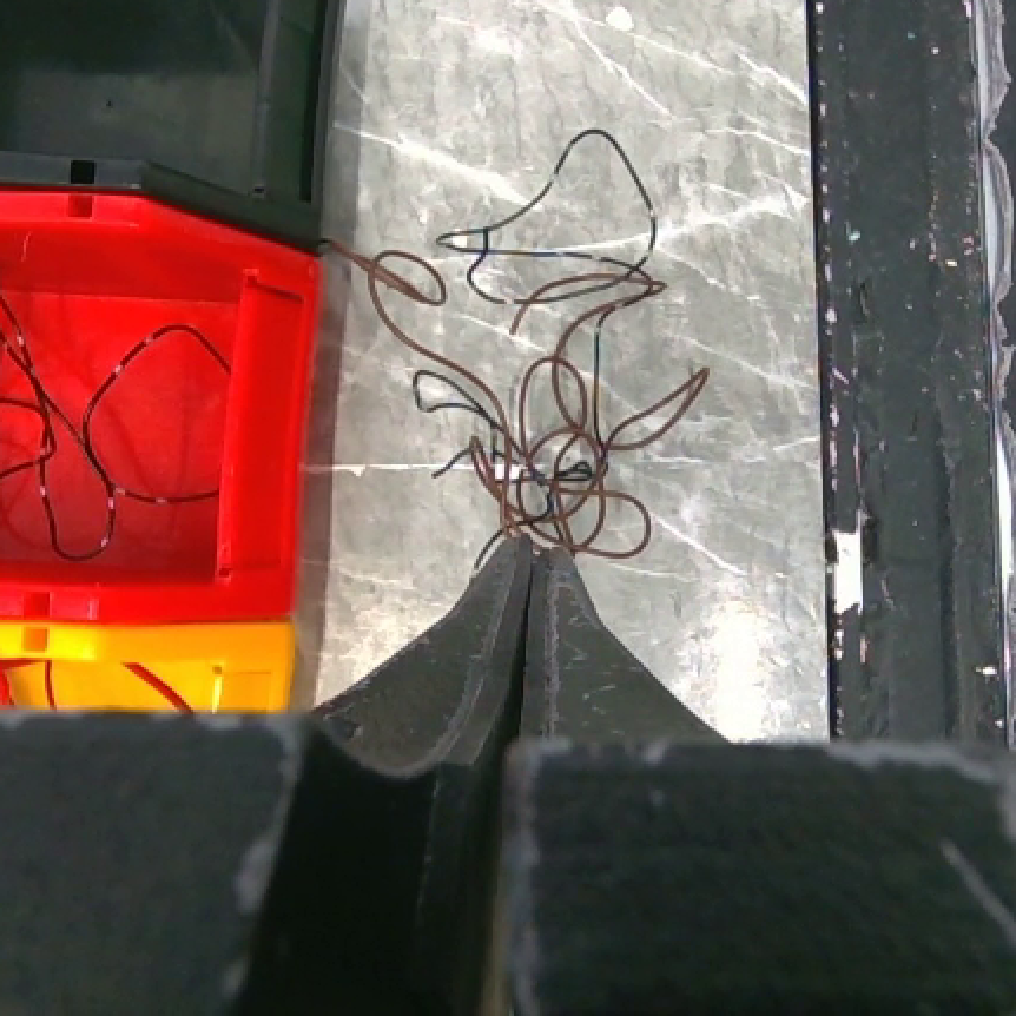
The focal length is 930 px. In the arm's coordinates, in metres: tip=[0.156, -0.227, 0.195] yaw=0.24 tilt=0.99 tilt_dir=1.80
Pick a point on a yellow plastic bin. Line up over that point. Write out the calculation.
Yellow plastic bin: at (208, 668)
Spot straight below the gripper: (550, 562)
Gap right in the image: about -0.103 m
Gap up in the image: about -0.033 m
Image right, in the arm's axes = (cos(yaw), sin(yaw)) = (cos(0.24), sin(0.24)) = (0.971, 0.238)
Image up, in the arm's axes = (-sin(yaw), cos(yaw)) = (-0.238, 0.971)
Move = gap right * image right + gap up * image up = -0.103 * (0.971, 0.238) + (-0.033) * (-0.238, 0.971) = (-0.092, -0.057) m
Goal = tip + move = (0.156, -0.227) + (-0.092, -0.057) = (0.064, -0.284) m
Distance to move = sqrt((-0.092)^2 + (-0.057)^2) = 0.108 m
Lined up to begin with (within 0.02 m)? 0.108 >= 0.02, so no
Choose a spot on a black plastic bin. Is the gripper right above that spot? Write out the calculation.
Black plastic bin: at (29, 36)
Spot straight below the gripper: (550, 562)
Gap right in the image: about -0.198 m
Gap up in the image: about 0.192 m
Image right, in the arm's axes = (cos(yaw), sin(yaw)) = (cos(0.24), sin(0.24)) = (0.971, 0.238)
Image up, in the arm's axes = (-sin(yaw), cos(yaw)) = (-0.238, 0.971)
Move = gap right * image right + gap up * image up = -0.198 * (0.971, 0.238) + 0.192 * (-0.238, 0.971) = (-0.238, 0.139) m
Goal = tip + move = (0.156, -0.227) + (-0.238, 0.139) = (-0.082, -0.088) m
Distance to move = sqrt((-0.238)^2 + 0.139^2) = 0.276 m
Lined up (within 0.02 m)? 0.276 >= 0.02, so no
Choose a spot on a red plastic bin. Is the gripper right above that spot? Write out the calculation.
Red plastic bin: at (97, 272)
Spot straight below the gripper: (550, 562)
Gap right in the image: about -0.151 m
Gap up in the image: about 0.093 m
Image right, in the arm's axes = (cos(yaw), sin(yaw)) = (cos(0.24), sin(0.24)) = (0.971, 0.238)
Image up, in the arm's axes = (-sin(yaw), cos(yaw)) = (-0.238, 0.971)
Move = gap right * image right + gap up * image up = -0.151 * (0.971, 0.238) + 0.093 * (-0.238, 0.971) = (-0.169, 0.054) m
Goal = tip + move = (0.156, -0.227) + (-0.169, 0.054) = (-0.013, -0.173) m
Distance to move = sqrt((-0.169)^2 + 0.054^2) = 0.177 m
Lined up (within 0.02 m)? 0.177 >= 0.02, so no
